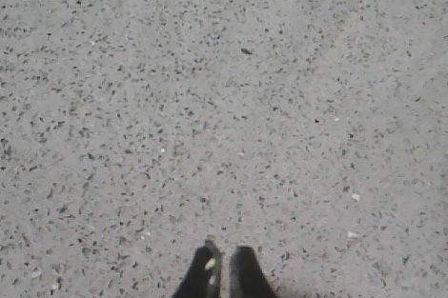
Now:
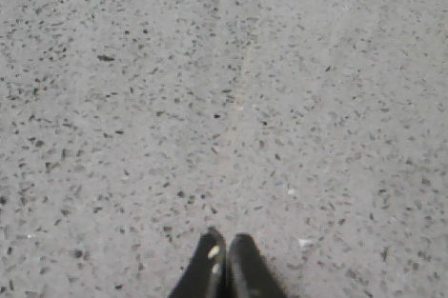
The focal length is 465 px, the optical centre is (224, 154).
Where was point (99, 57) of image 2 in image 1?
[242, 50]
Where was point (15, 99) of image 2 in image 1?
[179, 73]
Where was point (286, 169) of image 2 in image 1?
[356, 177]
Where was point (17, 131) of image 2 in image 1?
[177, 100]
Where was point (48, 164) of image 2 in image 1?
[194, 130]
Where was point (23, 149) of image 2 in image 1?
[179, 115]
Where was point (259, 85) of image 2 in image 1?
[357, 101]
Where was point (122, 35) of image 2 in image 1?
[262, 32]
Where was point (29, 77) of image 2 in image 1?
[190, 57]
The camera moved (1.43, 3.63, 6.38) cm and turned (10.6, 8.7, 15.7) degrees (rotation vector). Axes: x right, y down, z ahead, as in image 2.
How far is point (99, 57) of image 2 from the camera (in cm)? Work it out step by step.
Same point in image 1: (242, 50)
Lens distortion: small
Without the rotation = (242, 50) rotated by (-10.6, -8.7, -15.7) degrees = (155, 145)
Shift in y = 145 - 57 = 88 px
Pixels from centre = 145 - 154 = -9 px
Depth = (focal length · move down - pixels from centre · move ahead) / shift = (465 · 3.63 - (-9) · 6.38) / 88 = (1687.95 - (-57.42)) / 88 = 1745.37 / 88 = 19.8 cm
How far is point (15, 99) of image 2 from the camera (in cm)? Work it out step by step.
Same point in image 1: (179, 73)
Lens distortion: small
Without the rotation = (179, 73) rotated by (-10.6, -8.7, -15.7) degrees = (99, 183)
Shift in x = 99 - 15 = 84 px
Pixels from centre = 99 - 224 = -125 px
Depth = (focal length · move right - pixels from centre · move ahead) / shift = (465 · 1.43 - (-125) · 6.38) / 84 = (664.95 - (-797.5)) / 84 = 1462.45 / 84 = 17.4 cm
